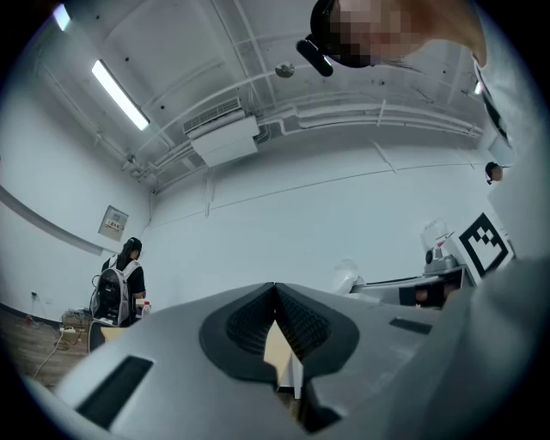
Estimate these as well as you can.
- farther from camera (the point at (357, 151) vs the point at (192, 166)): point at (192, 166)
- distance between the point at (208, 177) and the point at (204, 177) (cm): 32
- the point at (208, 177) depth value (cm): 198
